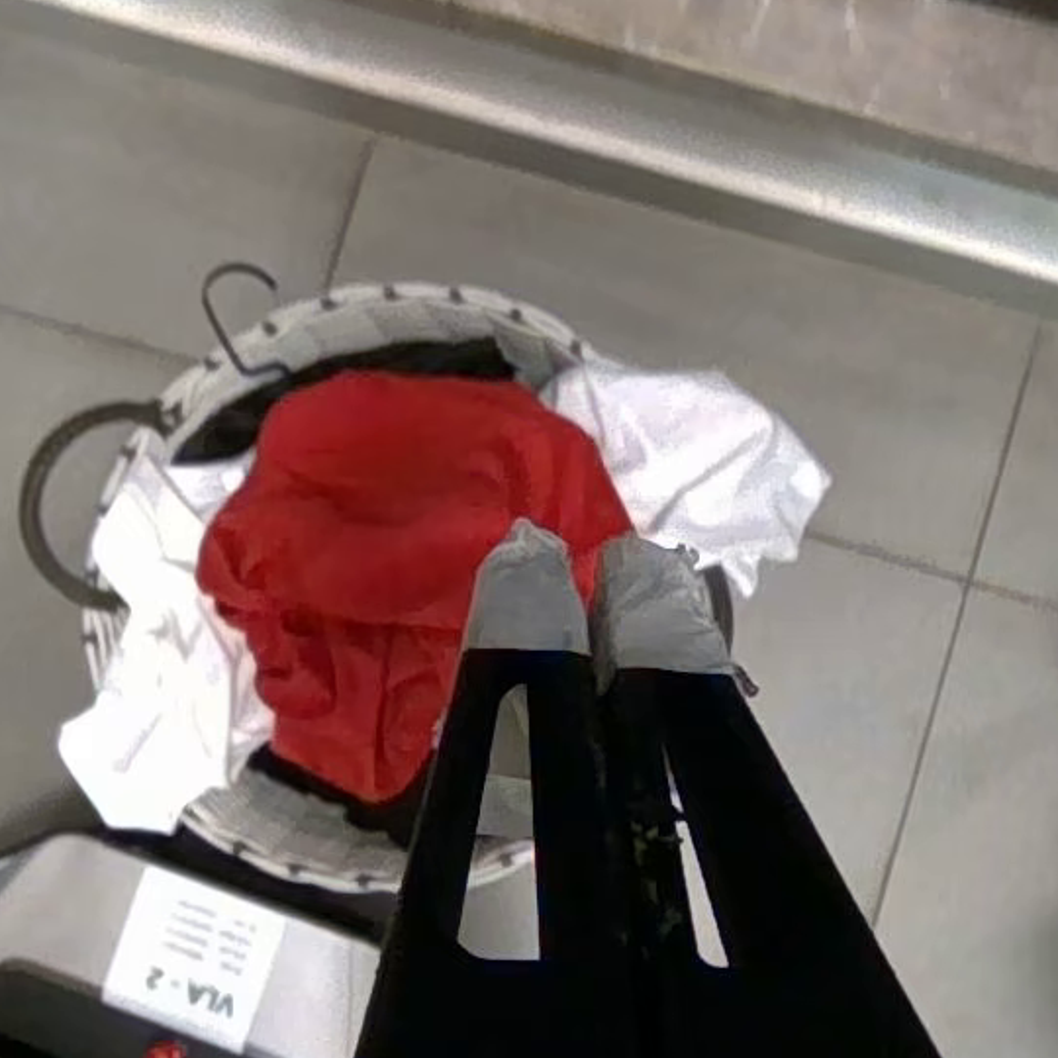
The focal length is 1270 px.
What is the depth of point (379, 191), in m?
1.094
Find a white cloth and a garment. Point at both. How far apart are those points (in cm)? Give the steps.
White cloth: at (716, 473), depth ≈ 72.1 cm
Garment: at (402, 463), depth ≈ 68.7 cm
Offset across the image ≈ 17.6 cm
Depth offset = 72.1 - 68.7 = 3.4 cm
Straight-line distance = √(offset across the image² + depth offset²) = √(17.6² + 3.4²) = 17.9 cm
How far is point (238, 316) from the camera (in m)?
1.096
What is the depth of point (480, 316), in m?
0.761
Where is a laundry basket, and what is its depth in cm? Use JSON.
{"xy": [263, 819], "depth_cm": 78.1}
